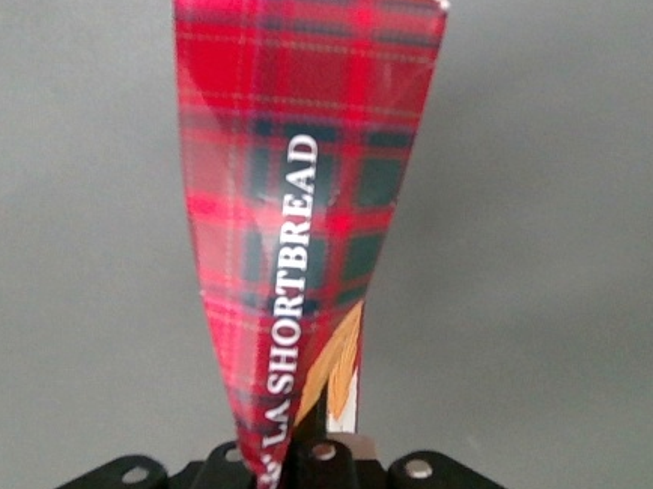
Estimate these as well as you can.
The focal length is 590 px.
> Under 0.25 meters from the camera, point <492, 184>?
no
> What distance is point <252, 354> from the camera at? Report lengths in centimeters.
roughly 9.7 centimeters
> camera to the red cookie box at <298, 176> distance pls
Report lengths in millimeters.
roughly 87 millimeters
